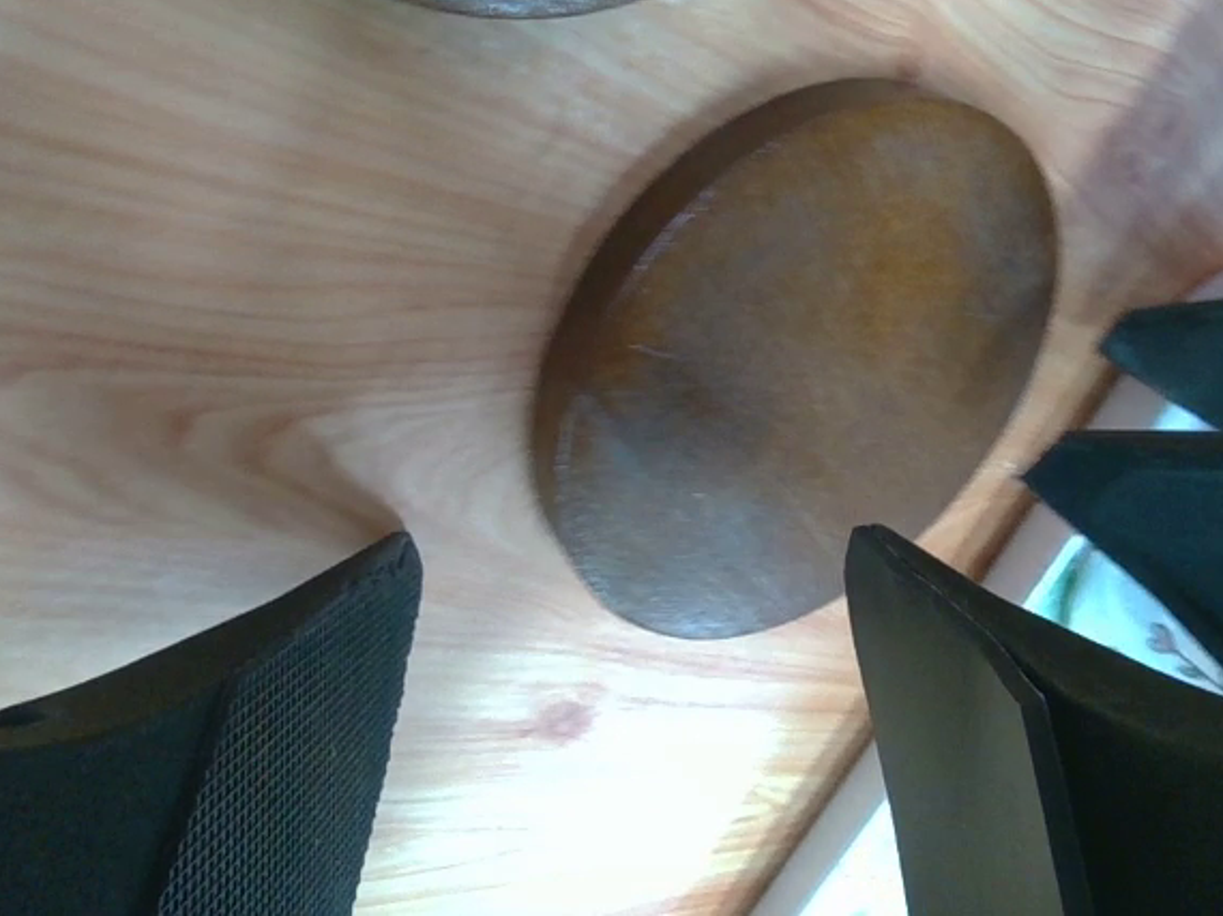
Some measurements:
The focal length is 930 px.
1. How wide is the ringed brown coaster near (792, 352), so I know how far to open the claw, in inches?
4.1 in.
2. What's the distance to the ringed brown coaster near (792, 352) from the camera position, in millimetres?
157 mm.
